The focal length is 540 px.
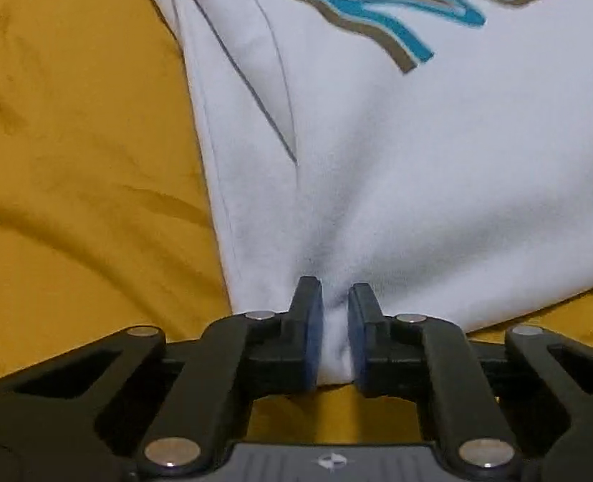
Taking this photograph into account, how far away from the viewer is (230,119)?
0.574 feet

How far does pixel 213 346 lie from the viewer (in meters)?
0.10

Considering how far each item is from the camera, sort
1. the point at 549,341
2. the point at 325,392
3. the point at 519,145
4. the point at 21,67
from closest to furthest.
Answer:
1. the point at 549,341
2. the point at 325,392
3. the point at 519,145
4. the point at 21,67

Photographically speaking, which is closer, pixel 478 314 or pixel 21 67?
pixel 478 314

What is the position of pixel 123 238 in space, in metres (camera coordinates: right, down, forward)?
(-0.055, 0.000, 0.163)

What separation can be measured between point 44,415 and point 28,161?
137 mm

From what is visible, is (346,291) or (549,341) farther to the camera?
(346,291)

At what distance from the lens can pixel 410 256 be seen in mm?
153

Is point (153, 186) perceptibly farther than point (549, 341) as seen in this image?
Yes

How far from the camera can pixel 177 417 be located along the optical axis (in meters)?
0.07

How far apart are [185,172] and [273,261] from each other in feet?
0.17

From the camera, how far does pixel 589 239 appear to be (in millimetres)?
162

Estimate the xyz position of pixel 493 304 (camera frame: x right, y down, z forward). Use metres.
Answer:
(0.060, 0.021, 0.155)

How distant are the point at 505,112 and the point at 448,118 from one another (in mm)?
22

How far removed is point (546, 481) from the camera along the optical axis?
54 mm

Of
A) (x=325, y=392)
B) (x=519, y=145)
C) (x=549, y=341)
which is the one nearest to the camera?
(x=549, y=341)

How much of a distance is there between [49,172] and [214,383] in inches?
5.08

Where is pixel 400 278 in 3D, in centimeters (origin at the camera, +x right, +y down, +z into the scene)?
(3.0, 1.1, 15.3)

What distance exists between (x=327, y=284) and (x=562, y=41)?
15.2 centimetres

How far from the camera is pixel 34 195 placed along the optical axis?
168 millimetres

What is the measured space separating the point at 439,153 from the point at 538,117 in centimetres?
4.4

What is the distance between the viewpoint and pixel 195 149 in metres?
0.19

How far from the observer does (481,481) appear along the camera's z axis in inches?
2.28
